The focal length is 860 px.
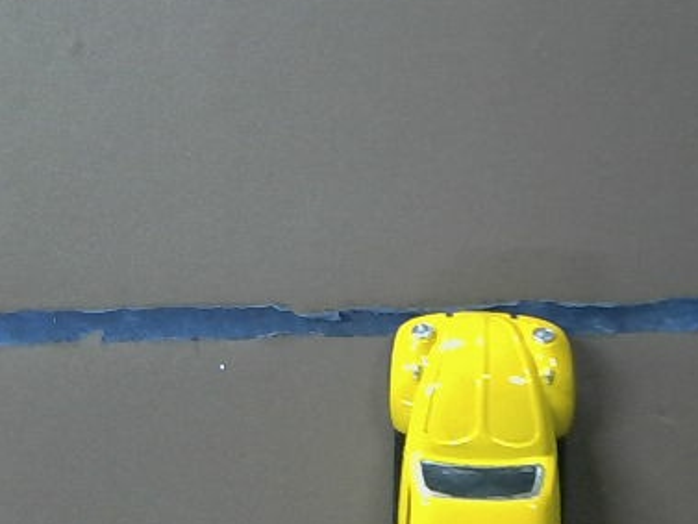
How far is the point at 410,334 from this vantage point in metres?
0.225

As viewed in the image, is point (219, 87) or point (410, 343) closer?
point (410, 343)

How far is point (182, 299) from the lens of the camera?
25.0 centimetres

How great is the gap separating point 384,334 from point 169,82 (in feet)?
0.307

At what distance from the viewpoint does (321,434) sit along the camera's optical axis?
245 mm

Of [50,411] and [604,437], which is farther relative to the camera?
[50,411]

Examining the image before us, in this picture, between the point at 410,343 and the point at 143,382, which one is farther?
the point at 143,382

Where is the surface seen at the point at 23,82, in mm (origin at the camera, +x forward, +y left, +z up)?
(255, 92, 52)

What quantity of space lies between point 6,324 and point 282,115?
0.098 m

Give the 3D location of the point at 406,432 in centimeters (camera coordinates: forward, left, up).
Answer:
(22.9, -1.5, -4.5)

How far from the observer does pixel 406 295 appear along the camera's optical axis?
24.1 centimetres

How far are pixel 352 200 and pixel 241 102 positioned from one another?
0.042 meters

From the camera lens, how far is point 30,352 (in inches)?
10.10

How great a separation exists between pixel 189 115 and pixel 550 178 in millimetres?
103

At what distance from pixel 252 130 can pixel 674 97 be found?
11.9 cm

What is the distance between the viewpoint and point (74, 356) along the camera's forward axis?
255 mm

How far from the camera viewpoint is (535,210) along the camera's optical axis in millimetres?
235

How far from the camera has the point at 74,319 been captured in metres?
0.255

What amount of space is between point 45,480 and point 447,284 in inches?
4.97

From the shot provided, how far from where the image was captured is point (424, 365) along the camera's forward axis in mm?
220

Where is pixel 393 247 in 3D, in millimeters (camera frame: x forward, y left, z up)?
(241, -12, 4)
